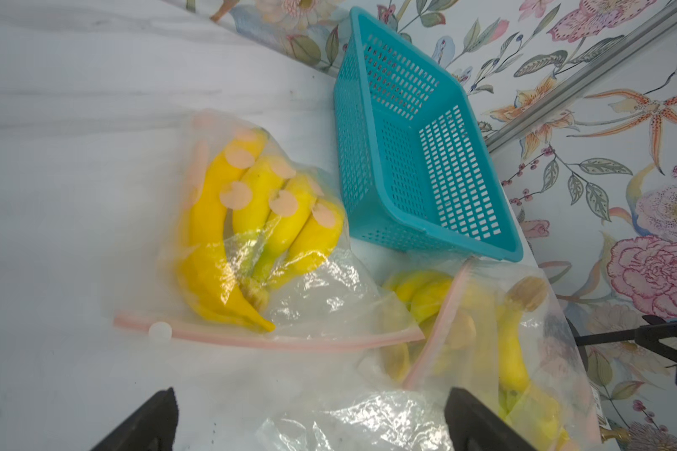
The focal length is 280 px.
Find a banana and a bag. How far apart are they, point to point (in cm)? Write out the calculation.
Banana: at (205, 270), depth ≈ 20.0 cm
Bag: at (239, 269), depth ≈ 21.0 cm
Offset across the image ≈ 2.1 cm
Depth offset = 21.0 − 20.0 = 1.0 cm
Total distance = √(offset across the image² + depth offset²) = √(2.1² + 1.0²) = 2.3 cm
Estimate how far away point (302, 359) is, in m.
0.28
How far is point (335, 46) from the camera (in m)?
0.50
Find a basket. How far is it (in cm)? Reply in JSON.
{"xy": [422, 190], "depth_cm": 51.0}
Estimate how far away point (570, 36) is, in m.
0.57
